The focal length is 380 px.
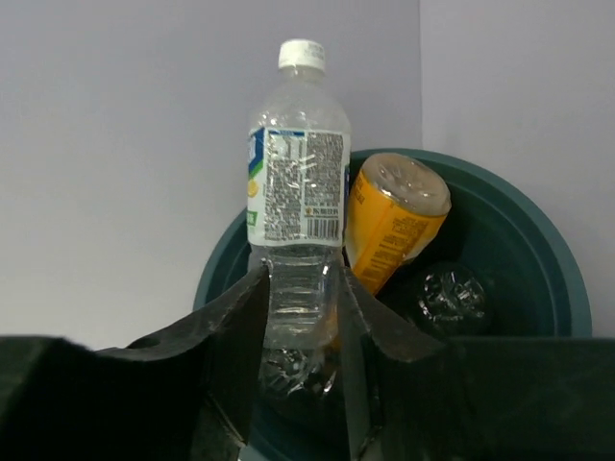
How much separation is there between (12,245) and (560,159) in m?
0.481

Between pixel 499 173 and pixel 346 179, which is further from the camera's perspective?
pixel 499 173

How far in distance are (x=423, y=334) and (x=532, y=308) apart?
19.8 centimetres

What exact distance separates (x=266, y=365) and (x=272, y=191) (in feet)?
0.394

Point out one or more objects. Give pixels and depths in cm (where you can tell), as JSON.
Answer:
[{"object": "dark teal round plastic bin", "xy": [567, 297], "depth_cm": 20.3}, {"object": "clear unlabelled bottle", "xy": [450, 296]}, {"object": "orange-yellow bottle", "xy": [390, 226], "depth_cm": 23.7}]

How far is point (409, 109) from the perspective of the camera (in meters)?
0.445

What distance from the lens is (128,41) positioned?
26.7 cm

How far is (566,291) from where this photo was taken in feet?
0.669

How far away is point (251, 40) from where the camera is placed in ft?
1.008

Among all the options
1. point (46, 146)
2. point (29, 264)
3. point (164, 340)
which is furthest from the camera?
point (29, 264)

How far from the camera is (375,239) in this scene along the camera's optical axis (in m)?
0.247

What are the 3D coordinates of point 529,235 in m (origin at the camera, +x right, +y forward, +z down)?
(0.132, 0.231, 0.005)

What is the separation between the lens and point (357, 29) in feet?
1.138

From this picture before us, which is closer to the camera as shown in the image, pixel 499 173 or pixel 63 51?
pixel 63 51

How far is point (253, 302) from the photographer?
0.123 m

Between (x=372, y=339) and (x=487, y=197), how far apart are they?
0.676ft

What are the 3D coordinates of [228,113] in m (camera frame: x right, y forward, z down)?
(-0.079, 0.338, -0.102)

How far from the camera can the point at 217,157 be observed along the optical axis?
1.190 ft
